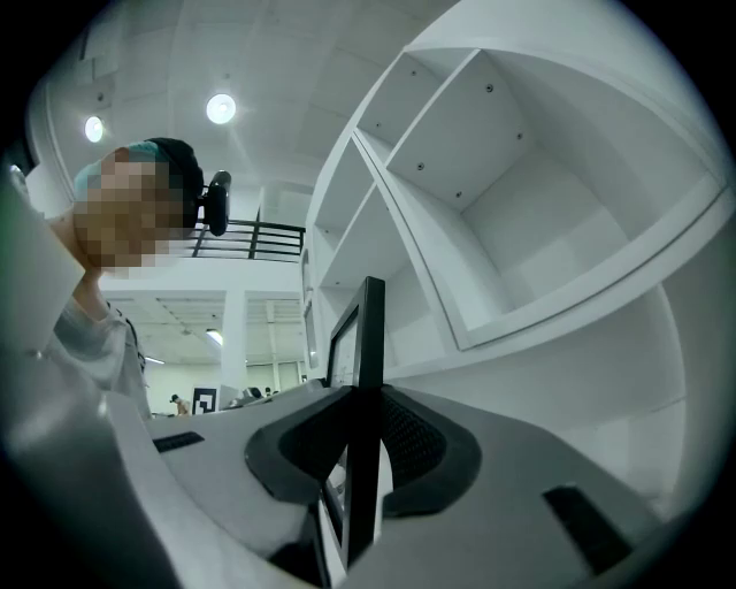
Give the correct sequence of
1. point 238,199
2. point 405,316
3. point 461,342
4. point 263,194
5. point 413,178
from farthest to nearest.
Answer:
point 263,194, point 238,199, point 405,316, point 413,178, point 461,342

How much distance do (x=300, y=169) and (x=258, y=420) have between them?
13.889 feet

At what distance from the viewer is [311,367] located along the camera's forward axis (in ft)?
2.22

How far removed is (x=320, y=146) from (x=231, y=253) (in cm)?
288.2

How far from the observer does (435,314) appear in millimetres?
202

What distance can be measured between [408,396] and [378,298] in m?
0.07

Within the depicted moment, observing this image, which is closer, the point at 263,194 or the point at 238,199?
the point at 238,199

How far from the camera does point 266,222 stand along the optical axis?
2626mm

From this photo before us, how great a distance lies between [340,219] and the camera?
73.1 cm

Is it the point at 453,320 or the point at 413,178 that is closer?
the point at 453,320

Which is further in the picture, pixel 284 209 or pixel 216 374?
pixel 216 374

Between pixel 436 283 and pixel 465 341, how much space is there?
0.244ft

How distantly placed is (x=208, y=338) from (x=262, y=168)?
344.0 centimetres

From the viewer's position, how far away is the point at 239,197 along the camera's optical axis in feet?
8.25

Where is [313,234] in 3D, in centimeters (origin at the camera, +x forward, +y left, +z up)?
(69.8, 23.4, 28.2)

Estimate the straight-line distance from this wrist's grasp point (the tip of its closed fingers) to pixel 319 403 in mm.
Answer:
31

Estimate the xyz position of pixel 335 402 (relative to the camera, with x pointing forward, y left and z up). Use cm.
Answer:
(8.7, 1.8, -5.6)

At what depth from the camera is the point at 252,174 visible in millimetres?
2545

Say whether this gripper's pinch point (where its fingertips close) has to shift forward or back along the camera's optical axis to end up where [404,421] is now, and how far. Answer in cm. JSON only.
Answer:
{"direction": "back", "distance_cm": 2.9}

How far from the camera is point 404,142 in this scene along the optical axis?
0.24 metres

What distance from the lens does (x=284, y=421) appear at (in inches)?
2.38

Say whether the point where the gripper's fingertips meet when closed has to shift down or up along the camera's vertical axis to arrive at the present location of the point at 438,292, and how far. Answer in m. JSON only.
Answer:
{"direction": "up", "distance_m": 0.062}

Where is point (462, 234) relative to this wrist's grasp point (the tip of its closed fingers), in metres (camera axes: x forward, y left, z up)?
(0.220, -0.206, 0.192)

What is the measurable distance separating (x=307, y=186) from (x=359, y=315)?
4083 mm

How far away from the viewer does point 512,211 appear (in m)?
0.29

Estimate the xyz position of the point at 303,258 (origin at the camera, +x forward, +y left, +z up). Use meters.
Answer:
(0.875, 0.345, 0.221)

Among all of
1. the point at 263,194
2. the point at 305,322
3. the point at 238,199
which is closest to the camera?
the point at 305,322
